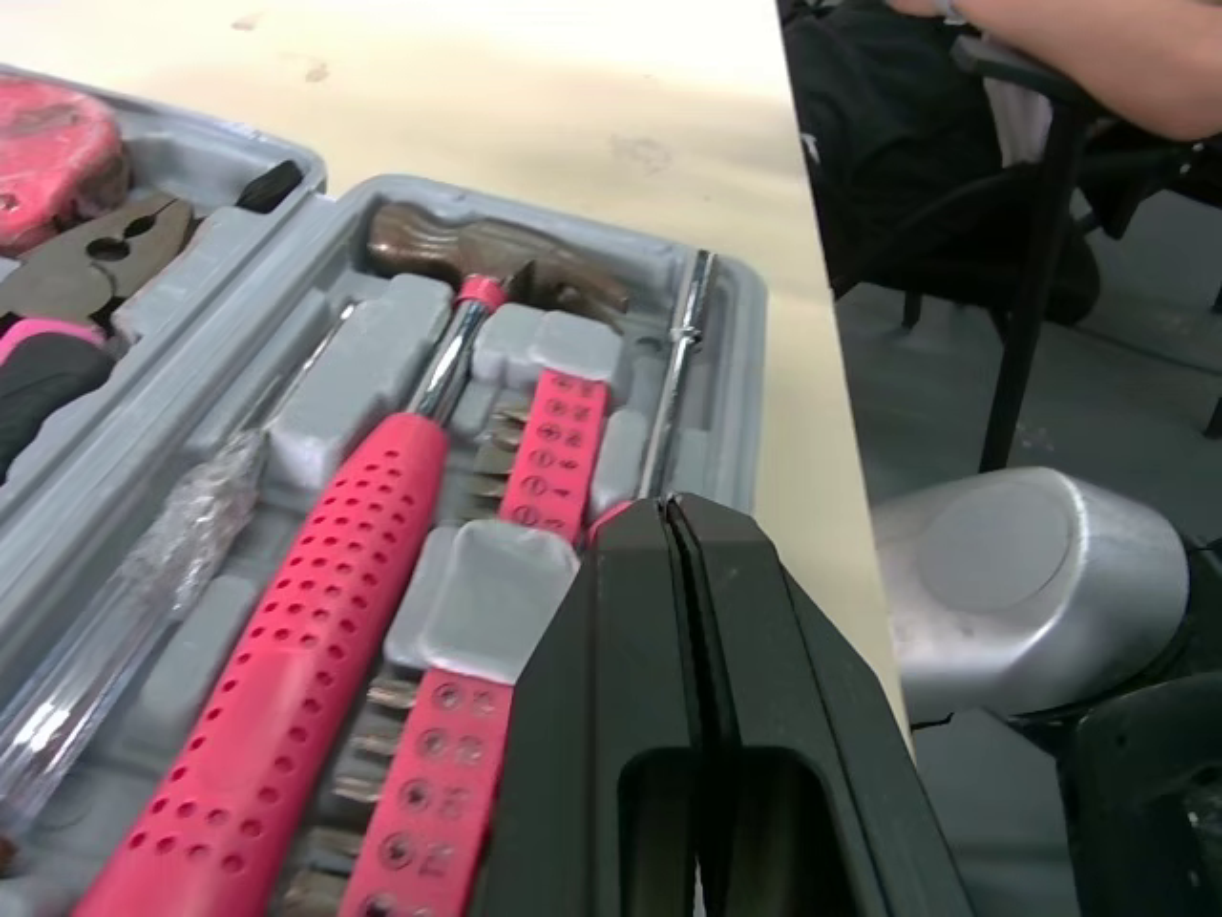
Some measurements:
The true width of the pink bit strip is 1.7 centimeters.
From where the picture was taken, the chair is about 80.1 centimeters away.
Between the screwdriver and the pink bit strip, the one that comes first in depth is the screwdriver.
